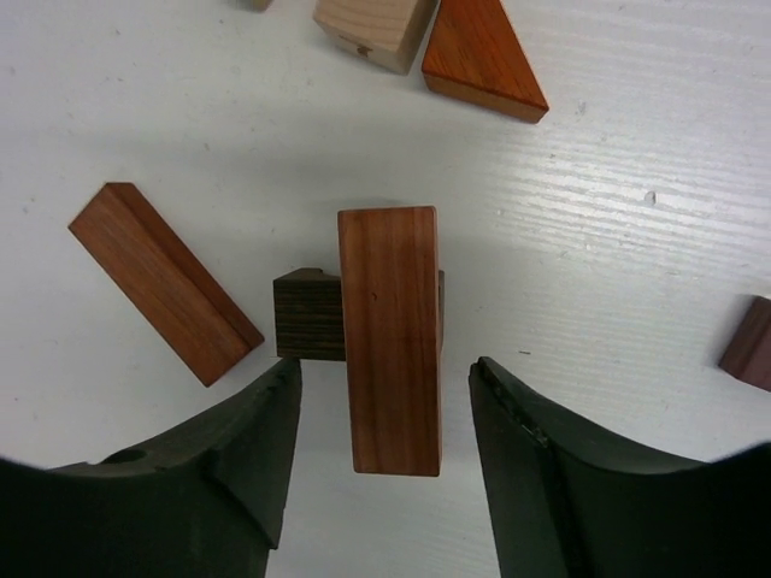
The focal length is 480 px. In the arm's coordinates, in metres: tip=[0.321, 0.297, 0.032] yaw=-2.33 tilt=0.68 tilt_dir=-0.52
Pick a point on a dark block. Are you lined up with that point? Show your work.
Dark block: pixel (745, 360)
Where the gripper would land if lowered straight down: (386, 364)
Error right in the picture ~ 0.122 m
Error up in the picture ~ -0.005 m
Picture right, in the arm's axes = (cos(yaw), sin(yaw)) = (cos(-2.33), sin(-2.33)) = (-0.688, -0.725)
Picture up, in the arm's axes = (-sin(yaw), cos(yaw)) = (0.725, -0.688)
Move = error right * picture right + error up * picture up = 0.122 * (-0.688, -0.725) + (-0.005) * (0.725, -0.688) = (-0.088, -0.085) m
Goal = tip + move = (0.321, 0.297) + (-0.088, -0.085) = (0.233, 0.212) m
Length of the move = sqrt((-0.088)**2 + (-0.085)**2) = 0.122 m
Lined up (within 0.02 m)? 0.122 >= 0.02, so no
